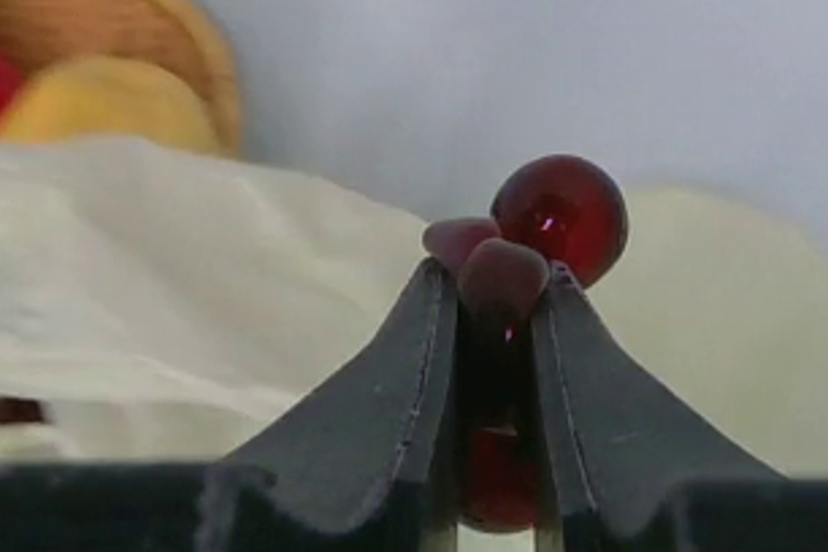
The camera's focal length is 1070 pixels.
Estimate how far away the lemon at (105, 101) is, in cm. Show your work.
True size ≈ 5.6 cm
Edges: (16, 96), (200, 107)
Size in pixels = √((200 - 16)² + (107 - 96)²) = 184 px
Depth = focal length × true size / size in pixels = 1070 × 5.6 / 184 = 32.6 cm
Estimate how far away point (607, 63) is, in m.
0.415
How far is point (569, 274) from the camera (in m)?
0.142
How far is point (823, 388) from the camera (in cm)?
38.5
